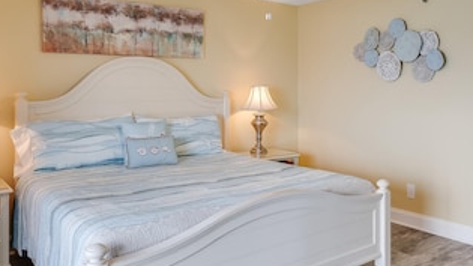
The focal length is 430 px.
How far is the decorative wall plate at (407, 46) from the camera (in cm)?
412.9
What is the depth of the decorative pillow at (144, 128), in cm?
357.6
